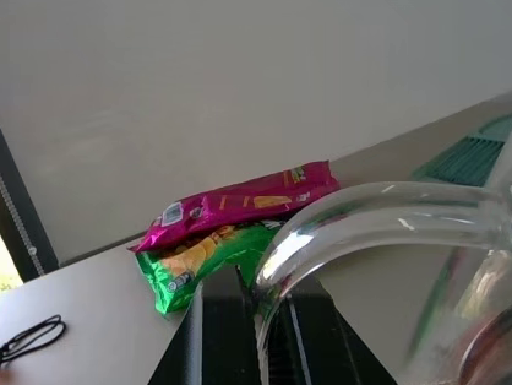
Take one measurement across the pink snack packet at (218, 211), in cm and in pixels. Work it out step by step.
Actual size ≈ 18.5 cm
Edges: (146, 231), (336, 179)
Apparent size = sqrt((336 - 146)^2 + (231 - 179)^2) = 197 px
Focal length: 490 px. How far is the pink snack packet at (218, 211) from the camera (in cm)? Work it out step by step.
Distance from the camera = focal length * actual size / apparent size = 490 * 18.5 / 197 = 46.0 cm
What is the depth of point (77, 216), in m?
0.64
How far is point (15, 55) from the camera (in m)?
0.57
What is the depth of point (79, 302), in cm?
44.0
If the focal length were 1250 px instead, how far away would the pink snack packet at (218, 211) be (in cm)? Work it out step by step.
Distance from the camera = focal length * actual size / apparent size = 1250 * 18.5 / 197 = 117.4 cm
